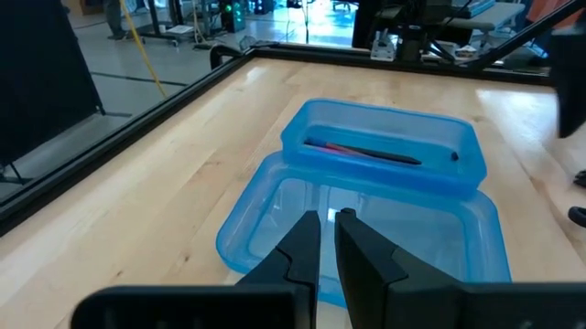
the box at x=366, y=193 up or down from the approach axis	Down.
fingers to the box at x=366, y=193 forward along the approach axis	0.183 m.
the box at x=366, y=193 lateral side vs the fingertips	Right.
